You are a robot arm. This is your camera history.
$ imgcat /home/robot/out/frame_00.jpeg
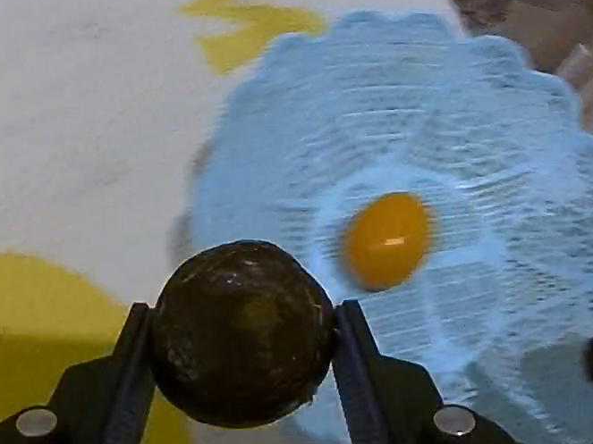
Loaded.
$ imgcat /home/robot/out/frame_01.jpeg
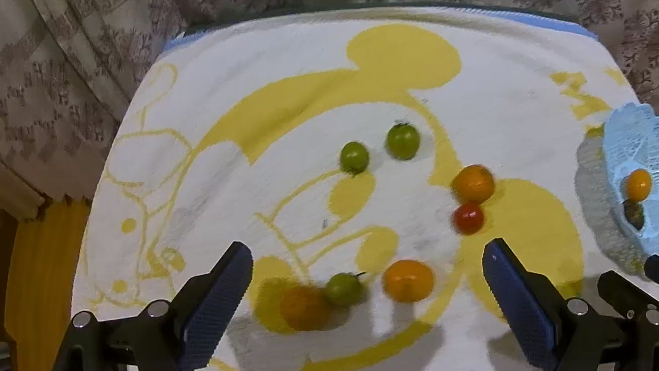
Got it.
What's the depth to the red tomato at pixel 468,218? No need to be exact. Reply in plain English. It's about 10 in away.
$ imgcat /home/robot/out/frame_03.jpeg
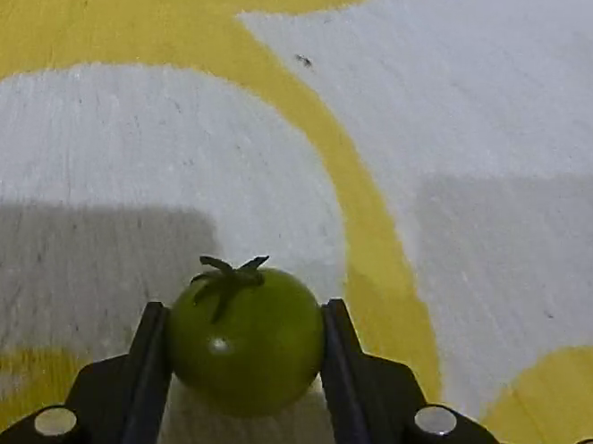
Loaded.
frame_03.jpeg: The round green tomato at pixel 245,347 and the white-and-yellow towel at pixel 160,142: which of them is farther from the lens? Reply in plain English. The white-and-yellow towel is the more distant one.
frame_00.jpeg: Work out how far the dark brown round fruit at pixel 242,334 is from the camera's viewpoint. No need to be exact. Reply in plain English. 4 in.
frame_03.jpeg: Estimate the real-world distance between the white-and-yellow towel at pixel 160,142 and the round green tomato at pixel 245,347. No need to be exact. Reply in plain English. My estimate is 3 in.
